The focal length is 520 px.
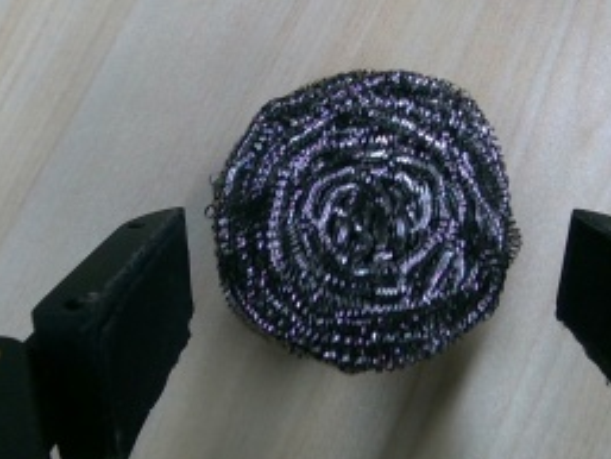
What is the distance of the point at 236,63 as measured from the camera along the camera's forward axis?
13.1 centimetres

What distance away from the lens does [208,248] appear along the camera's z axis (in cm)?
12.8

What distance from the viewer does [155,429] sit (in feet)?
0.41

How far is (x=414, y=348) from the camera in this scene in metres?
0.09

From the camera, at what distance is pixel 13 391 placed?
59mm

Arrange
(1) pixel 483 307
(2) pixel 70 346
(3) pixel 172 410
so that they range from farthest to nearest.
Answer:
(3) pixel 172 410 → (1) pixel 483 307 → (2) pixel 70 346

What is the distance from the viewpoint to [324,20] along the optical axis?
131mm

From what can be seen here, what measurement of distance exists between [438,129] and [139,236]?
5.4cm

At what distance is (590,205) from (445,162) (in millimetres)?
62

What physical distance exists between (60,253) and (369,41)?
0.09 meters

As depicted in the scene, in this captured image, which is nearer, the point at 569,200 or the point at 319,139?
the point at 319,139

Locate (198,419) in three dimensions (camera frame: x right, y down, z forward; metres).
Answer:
(-0.025, 0.045, 0.125)

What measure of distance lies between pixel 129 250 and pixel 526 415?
0.331 feet

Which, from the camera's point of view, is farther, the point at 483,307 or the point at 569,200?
the point at 569,200

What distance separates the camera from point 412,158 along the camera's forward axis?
3.51 inches

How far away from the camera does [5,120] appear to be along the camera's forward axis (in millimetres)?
130

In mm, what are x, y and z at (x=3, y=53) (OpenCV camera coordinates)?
(-77, -45, 132)

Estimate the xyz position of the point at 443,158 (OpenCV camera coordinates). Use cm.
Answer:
(2.4, -1.3, 8.9)

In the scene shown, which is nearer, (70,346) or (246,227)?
(70,346)

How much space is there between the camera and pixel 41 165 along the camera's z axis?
0.13 m

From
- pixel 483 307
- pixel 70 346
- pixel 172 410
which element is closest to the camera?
pixel 70 346

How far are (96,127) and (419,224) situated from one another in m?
0.09
